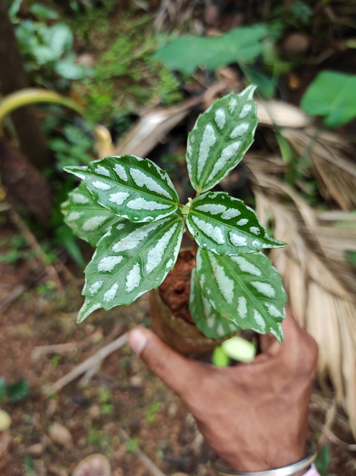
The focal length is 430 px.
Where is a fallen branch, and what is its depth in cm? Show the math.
Position in the image: (87, 364)
Endpoints: (44, 394), (126, 337)
Apparent span = √((126 - 44)² + (394 - 337)²) = 100 px
Physical span ≈ 12.4 cm
Depth = focal length · physical span / apparent span = 430 · 12.4 / 100 = 53.3 cm
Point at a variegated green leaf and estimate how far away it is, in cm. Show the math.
Position in the image: (130, 187)
Endpoints: (65, 167), (177, 204)
Apparent span = √((177 - 65)² + (204 - 167)²) = 118 px
Physical span ≈ 7.1 cm
Depth = focal length · physical span / apparent span = 430 · 7.1 / 118 = 25.9 cm
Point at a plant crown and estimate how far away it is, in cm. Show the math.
Position in the image: (161, 222)
Endpoints: (104, 159), (280, 319)
Apparent span = √((280 - 104)² + (319 - 159)²) = 238 px
Physical span ≈ 14.8 cm
Depth = focal length · physical span / apparent span = 430 · 14.8 / 238 = 26.7 cm
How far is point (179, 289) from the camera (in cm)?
35.6
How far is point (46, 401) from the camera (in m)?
0.52
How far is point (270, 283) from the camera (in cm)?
28.6
